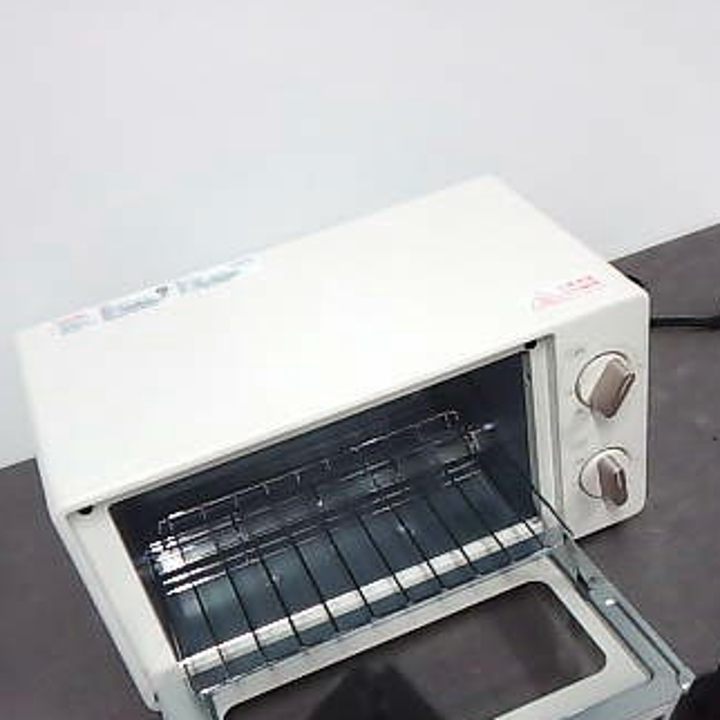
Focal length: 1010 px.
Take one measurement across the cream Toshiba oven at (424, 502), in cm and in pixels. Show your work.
True size ≈ 35.7 cm
Opposite edges: (99, 610), (645, 430)
Size in the image = √((645 − 99)² + (610 − 430)²) = 575 px
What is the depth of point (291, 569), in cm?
71.3
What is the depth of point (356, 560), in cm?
71.0
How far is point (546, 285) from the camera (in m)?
0.612
